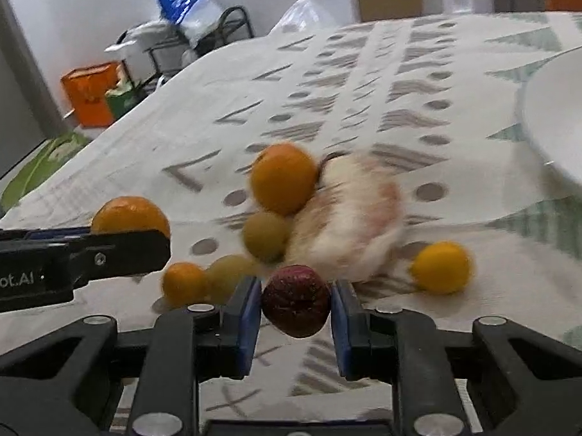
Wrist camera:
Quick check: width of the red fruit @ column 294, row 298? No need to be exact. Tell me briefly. About 2 cm across.
